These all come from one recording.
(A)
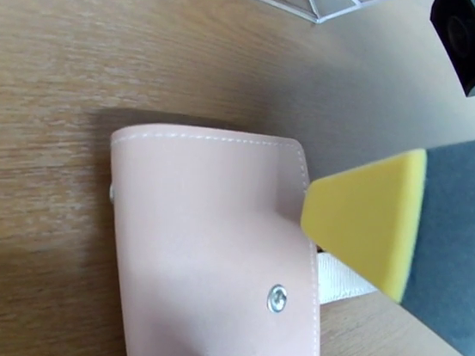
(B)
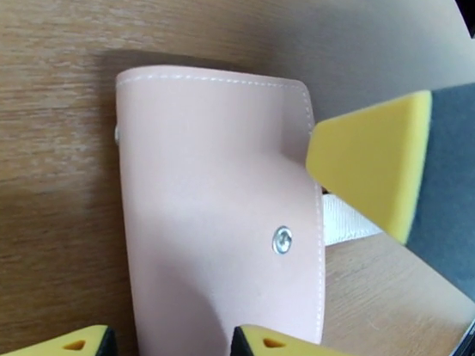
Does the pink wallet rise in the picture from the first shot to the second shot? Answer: Yes
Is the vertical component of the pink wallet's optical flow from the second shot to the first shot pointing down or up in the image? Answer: Down
